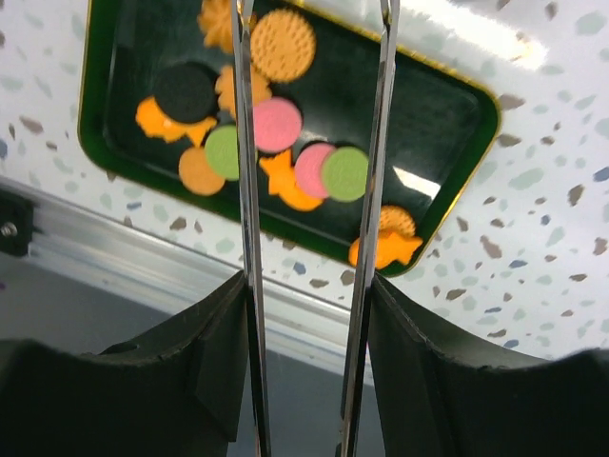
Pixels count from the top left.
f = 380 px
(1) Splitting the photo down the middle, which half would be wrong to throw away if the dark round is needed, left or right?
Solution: Left
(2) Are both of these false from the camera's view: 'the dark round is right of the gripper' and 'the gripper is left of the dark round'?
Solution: Yes
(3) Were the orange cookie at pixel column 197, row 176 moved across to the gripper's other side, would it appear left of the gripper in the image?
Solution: No
